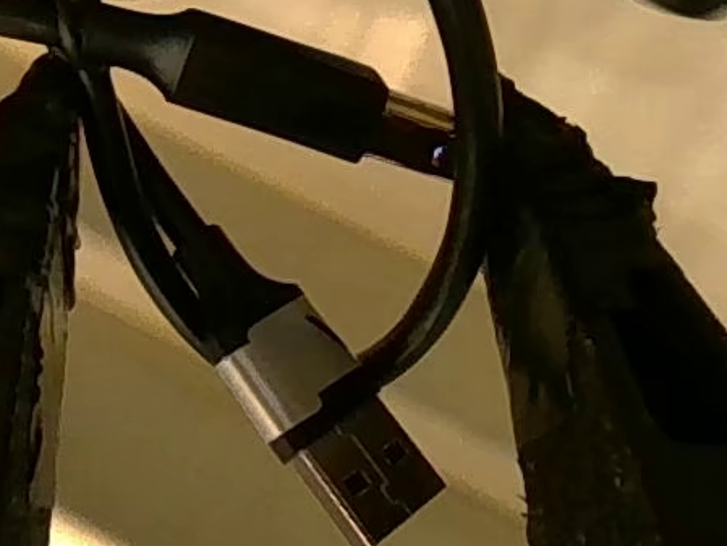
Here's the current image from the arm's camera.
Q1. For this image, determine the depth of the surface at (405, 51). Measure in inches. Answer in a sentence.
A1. The estimated depth of the surface at (405, 51) from the camera is 9.8 inches.

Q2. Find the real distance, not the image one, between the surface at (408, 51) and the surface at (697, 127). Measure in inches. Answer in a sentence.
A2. A string stretched from the surface at (408, 51) to the surface at (697, 127) would measure 2.6 inches.

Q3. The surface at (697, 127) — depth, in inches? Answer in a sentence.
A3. The camera sees the surface at (697, 127) at a depth of 9.8 inches.

